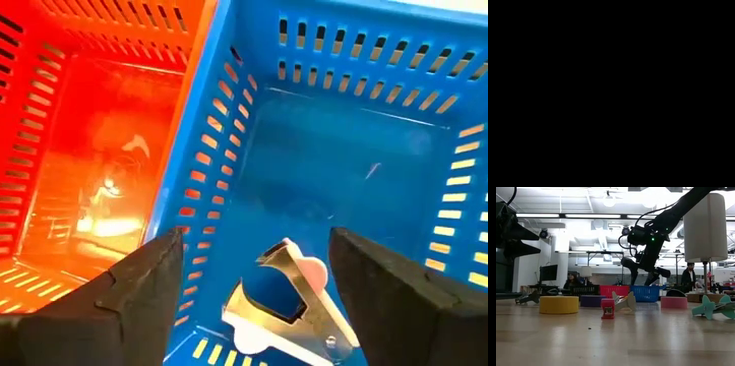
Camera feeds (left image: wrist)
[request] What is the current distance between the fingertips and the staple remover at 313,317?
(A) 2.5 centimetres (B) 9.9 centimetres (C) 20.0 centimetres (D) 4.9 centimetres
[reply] (D)
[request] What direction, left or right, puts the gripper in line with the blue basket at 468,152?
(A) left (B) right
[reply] (B)
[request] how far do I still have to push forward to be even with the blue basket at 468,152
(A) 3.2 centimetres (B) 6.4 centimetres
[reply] (A)
